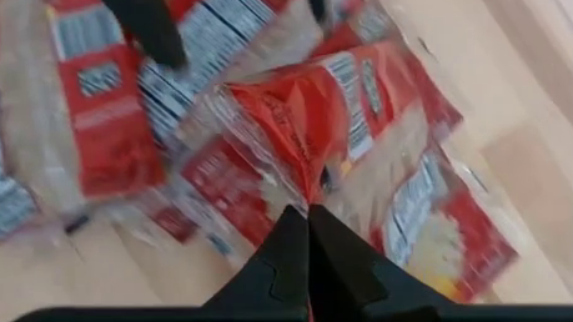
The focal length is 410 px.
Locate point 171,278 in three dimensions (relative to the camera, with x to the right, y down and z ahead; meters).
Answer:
(-0.070, 0.072, 0.246)

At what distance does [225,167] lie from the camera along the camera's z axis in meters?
0.238

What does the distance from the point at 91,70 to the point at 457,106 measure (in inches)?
9.27

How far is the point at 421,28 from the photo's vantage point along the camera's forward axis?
282 mm

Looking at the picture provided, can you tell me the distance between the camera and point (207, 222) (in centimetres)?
24.5

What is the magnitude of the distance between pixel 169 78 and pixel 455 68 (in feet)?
0.629

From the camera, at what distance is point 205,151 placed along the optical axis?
9.34 inches

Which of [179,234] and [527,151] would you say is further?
[527,151]

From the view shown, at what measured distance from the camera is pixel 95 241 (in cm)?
24.2

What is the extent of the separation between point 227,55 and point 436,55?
14.4 cm

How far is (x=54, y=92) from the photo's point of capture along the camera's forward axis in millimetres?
228

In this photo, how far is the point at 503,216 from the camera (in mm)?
279

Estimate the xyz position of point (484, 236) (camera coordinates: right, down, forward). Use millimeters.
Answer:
(130, 49, 272)

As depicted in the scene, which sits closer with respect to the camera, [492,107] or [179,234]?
[179,234]

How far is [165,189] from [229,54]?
0.088 metres

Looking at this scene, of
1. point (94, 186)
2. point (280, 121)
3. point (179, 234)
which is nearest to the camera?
point (280, 121)

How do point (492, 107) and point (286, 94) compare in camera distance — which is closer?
point (286, 94)

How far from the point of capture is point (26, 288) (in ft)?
0.770

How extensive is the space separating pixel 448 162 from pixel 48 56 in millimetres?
260

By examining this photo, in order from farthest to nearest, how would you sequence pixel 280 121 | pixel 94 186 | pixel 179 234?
pixel 179 234
pixel 94 186
pixel 280 121

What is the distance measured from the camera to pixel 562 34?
0.296 m

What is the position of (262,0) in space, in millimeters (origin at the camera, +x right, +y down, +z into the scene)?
(-15, -98, 246)

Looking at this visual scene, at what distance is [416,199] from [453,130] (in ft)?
0.197
